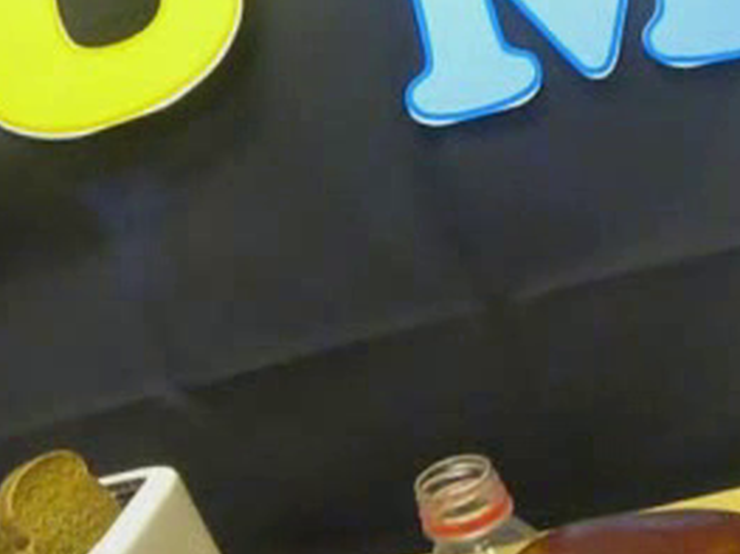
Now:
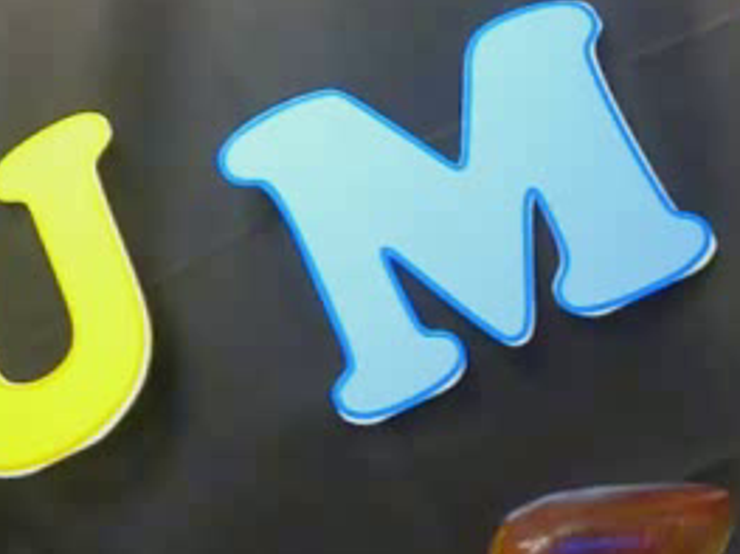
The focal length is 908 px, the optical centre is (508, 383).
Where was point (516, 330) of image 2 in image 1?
[598, 64]
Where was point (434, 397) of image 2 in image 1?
[505, 111]
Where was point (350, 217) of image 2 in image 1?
out of view
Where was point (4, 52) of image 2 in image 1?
out of view
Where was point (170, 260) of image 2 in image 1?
out of view
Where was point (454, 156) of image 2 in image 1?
out of view
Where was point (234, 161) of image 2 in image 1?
out of view
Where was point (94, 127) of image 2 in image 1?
out of view
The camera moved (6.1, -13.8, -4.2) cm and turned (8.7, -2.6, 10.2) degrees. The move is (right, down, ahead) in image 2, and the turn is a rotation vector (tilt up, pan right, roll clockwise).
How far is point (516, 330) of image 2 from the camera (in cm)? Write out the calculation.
Same point in image 1: (598, 64)
Lens distortion: too large to triangulate
Estimated depth ≈ 77.0 cm
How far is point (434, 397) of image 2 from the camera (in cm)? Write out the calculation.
Same point in image 1: (505, 111)
Lens distortion: too large to triangulate
Estimated depth ≈ 78.6 cm
